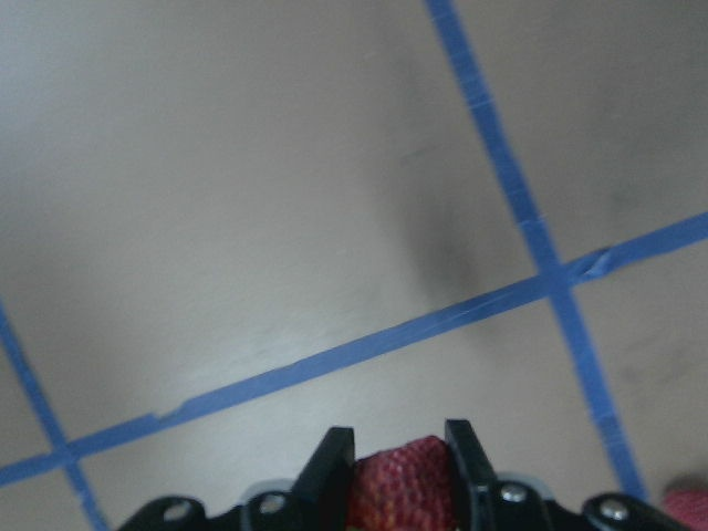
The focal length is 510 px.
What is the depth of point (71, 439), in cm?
24.8
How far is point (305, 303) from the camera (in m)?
0.22
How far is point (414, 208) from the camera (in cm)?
21.1
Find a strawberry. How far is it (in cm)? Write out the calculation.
Pixel: (402, 486)
Opposite edges: (352, 483), (450, 483)
Size in the image = 450 - 352 = 98 px
Physical size: about 2.6 cm
Distance from the camera = focal length * physical size / size in the image = 510 * 2.6 / 98 = 13.5 cm
